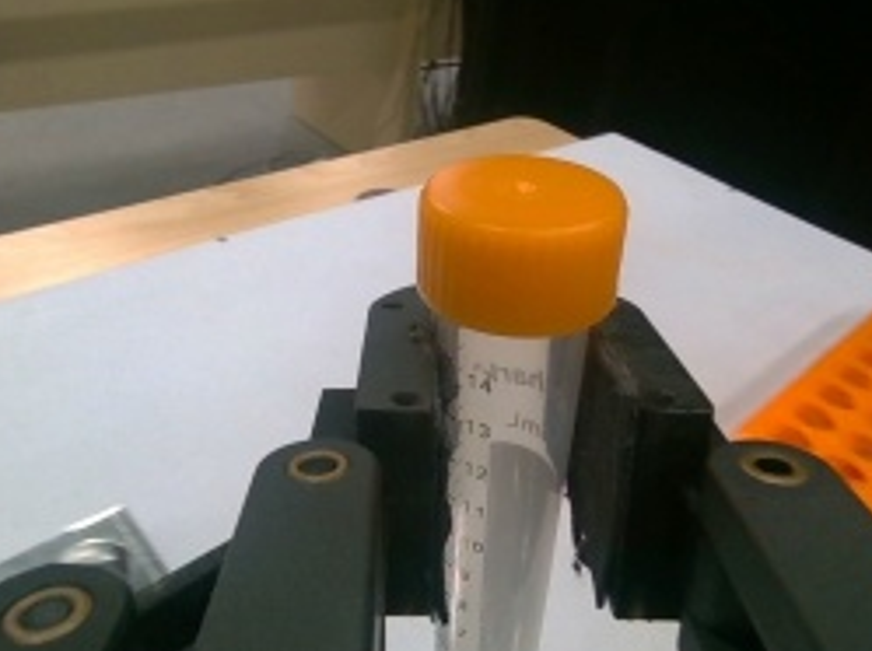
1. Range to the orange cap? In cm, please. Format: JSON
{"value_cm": 8.3}
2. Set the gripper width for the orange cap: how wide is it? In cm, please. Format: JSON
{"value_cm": 2.2}
